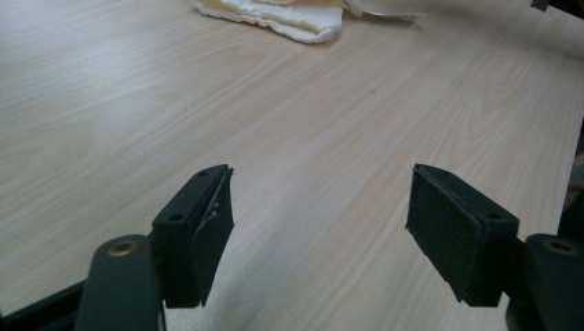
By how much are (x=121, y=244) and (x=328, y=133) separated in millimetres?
159

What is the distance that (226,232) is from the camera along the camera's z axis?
91 mm

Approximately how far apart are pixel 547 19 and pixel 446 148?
0.337m

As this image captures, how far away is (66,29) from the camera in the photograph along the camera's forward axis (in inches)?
8.84

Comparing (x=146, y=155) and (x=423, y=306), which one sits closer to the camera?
(x=423, y=306)

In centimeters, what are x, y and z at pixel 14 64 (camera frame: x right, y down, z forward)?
(-18.3, -6.7, 19.6)

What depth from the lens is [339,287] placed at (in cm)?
14.7

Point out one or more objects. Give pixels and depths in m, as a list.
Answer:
- cloth (274, 14): 0.283 m

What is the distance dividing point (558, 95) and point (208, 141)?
1.075 feet

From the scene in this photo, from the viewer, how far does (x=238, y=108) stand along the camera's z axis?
0.206 metres

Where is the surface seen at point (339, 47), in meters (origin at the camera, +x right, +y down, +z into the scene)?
(0.043, -0.107, 0.271)

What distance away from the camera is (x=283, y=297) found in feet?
0.459

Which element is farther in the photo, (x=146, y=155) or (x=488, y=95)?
(x=488, y=95)

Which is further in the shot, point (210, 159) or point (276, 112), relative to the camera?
point (276, 112)

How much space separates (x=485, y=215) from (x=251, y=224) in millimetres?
114

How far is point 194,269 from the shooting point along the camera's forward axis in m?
0.068

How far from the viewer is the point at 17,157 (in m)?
0.158

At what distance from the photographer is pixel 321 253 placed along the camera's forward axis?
156 millimetres
